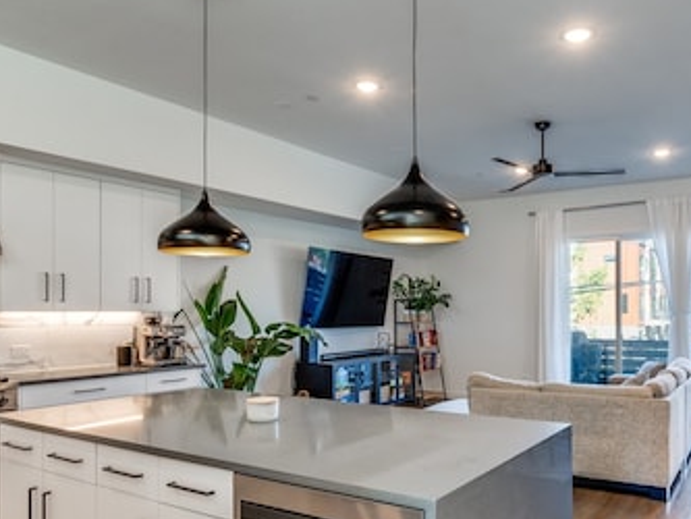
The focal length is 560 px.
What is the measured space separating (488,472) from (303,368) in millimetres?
4989

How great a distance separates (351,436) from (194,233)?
1.43 metres

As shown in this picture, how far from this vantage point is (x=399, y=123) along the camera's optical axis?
5076 millimetres

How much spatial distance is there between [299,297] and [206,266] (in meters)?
1.27

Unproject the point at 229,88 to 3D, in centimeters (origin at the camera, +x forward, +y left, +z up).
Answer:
(451, 78, 122)

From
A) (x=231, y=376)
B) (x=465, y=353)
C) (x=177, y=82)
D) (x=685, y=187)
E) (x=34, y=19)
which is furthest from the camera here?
(x=465, y=353)

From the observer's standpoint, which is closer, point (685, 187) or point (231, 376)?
point (231, 376)

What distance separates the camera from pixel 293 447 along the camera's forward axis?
6.20ft

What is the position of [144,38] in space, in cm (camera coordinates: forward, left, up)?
(380, 113, 128)

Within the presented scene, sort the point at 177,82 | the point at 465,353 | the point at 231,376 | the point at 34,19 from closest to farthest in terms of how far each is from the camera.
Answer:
the point at 34,19
the point at 177,82
the point at 231,376
the point at 465,353

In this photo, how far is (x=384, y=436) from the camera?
198 cm

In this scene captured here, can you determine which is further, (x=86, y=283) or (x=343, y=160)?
(x=343, y=160)

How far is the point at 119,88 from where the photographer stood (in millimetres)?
4635

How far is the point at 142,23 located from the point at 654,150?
450 cm

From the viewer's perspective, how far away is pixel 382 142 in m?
5.71

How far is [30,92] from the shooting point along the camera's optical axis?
13.8 feet

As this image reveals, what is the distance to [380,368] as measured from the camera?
275 inches

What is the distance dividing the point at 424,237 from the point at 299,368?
174 inches

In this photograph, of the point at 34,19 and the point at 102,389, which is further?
the point at 102,389

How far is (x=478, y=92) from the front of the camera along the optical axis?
4183mm

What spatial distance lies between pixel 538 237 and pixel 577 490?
4018 millimetres

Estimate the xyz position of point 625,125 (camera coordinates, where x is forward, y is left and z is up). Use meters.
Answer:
(4.66, -2.44, 1.17)

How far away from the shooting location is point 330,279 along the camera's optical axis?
676cm
